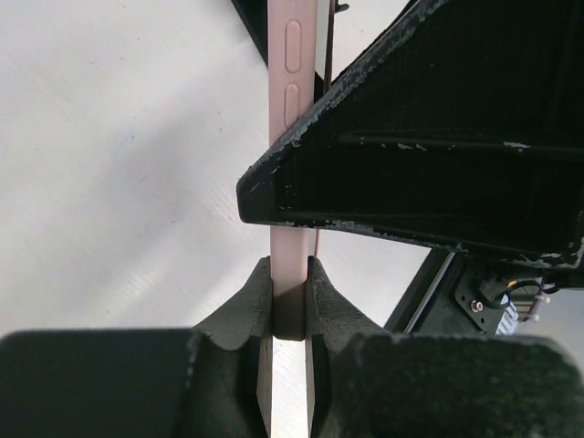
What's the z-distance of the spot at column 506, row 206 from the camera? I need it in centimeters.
It's 8.6 centimeters away.
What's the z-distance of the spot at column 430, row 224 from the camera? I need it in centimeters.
It's 9.2 centimeters away.
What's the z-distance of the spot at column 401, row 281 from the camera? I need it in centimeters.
It's 39.7 centimeters away.
